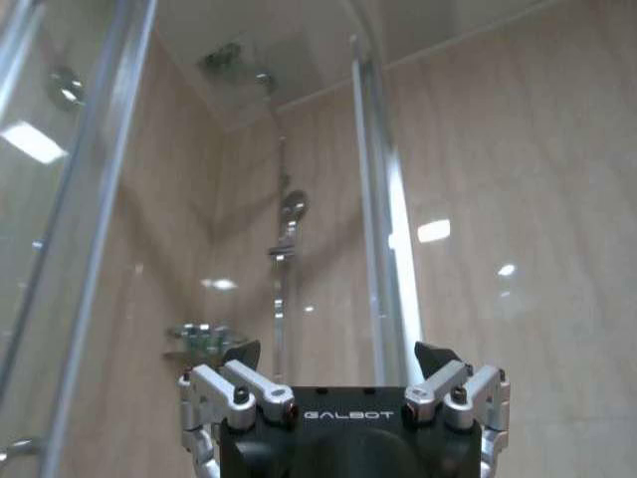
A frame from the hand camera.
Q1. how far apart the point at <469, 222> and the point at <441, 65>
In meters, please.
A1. Around 0.595 m

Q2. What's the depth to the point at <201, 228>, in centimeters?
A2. Around 142.9 cm

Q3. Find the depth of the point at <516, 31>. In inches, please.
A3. Around 52.8 in

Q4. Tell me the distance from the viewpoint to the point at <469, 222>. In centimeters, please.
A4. Around 114.4 cm

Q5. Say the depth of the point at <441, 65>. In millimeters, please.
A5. Around 1416 mm

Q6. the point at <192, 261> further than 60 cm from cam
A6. Yes

